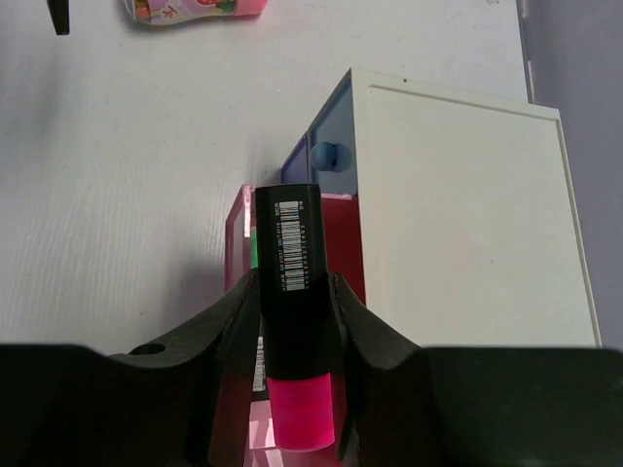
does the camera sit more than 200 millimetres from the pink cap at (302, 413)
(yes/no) no
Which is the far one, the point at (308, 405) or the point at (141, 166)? the point at (141, 166)
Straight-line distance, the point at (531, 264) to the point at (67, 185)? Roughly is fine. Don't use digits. three hundred forty-seven millimetres
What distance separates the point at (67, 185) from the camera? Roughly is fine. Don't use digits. three hundred three millimetres
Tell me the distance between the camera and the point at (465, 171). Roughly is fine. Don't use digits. two hundred thirty-eight millimetres
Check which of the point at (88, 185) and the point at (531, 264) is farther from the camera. the point at (88, 185)
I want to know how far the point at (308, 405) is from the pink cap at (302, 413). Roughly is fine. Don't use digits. four millimetres
